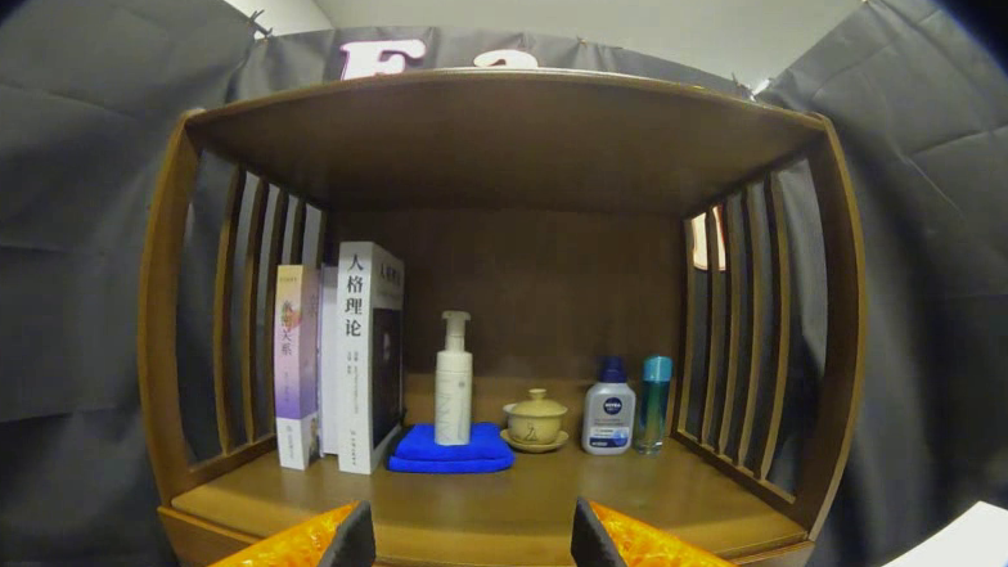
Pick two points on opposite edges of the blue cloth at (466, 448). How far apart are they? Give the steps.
Physical span ≈ 11.9 cm
Opposite edges: (396, 448), (508, 448)
Span in pixels = 508 - 396 = 112 px
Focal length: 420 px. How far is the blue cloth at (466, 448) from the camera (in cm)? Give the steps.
Depth = focal length × physical span / span in pixels = 420 × 11.9 / 112 = 44.6 cm
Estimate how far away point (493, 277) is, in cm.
57.8
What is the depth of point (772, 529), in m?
0.256
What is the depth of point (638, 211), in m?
0.536
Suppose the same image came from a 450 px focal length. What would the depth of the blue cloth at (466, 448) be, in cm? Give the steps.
Depth = focal length × physical span / span in pixels = 450 × 11.9 / 112 = 47.8 cm
